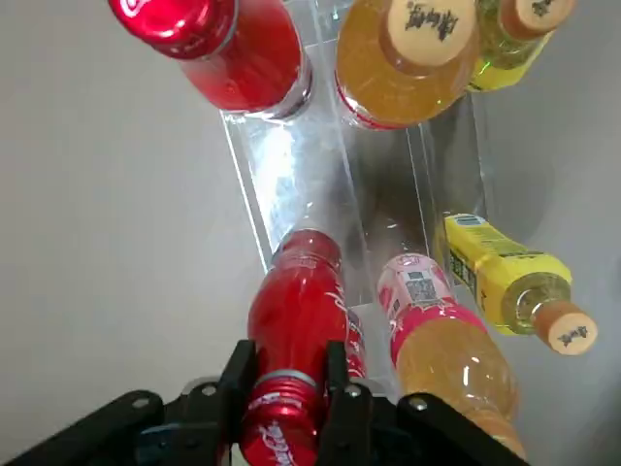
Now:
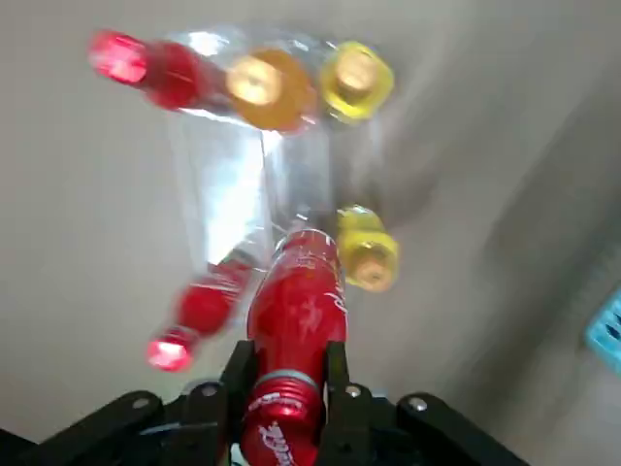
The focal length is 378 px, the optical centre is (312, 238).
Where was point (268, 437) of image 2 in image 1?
moved
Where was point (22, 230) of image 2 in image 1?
[39, 298]
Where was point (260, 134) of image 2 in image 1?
[322, 138]
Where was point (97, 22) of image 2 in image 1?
[96, 25]
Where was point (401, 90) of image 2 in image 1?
hidden
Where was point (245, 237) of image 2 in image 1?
hidden
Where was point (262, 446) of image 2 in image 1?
moved
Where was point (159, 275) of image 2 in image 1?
[211, 332]
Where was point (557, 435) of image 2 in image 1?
out of view
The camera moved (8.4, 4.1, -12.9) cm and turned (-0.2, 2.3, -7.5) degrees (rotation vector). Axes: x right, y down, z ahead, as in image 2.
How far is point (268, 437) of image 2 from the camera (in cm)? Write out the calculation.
Same point in image 1: it moved, so can't triangulate
Estimated depth ≈ 11.7 cm
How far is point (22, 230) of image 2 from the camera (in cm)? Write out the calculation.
Same point in image 1: (39, 298)
Lens distortion: small
Corrected for the turn = (39, 298) rotated by (0.2, -2.3, 7.5) degrees = (10, 260)
Disparity in y = 260 - 230 = 30 px
Pixels from centre = 260 - 238 = 22 px
Depth = (focal length · move down - pixels from centre · move ahead) / disparity = (378 · 4.1 - 22 · (-12.9)) / 30 = (1549.8 - (-283.8)) / 30 = 1833.6 / 30 = 61.1 cm
